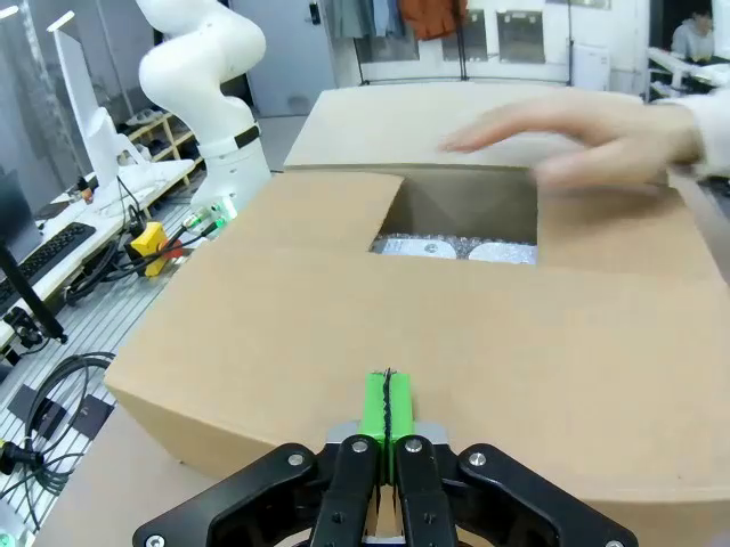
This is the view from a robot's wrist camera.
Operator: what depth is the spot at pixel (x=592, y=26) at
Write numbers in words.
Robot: two hundred seventy-one centimetres
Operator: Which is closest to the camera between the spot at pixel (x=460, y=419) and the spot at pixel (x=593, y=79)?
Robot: the spot at pixel (x=460, y=419)
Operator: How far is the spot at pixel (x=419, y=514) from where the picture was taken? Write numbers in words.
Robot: eight centimetres
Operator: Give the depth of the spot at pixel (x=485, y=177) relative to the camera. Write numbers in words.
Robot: thirty-one centimetres
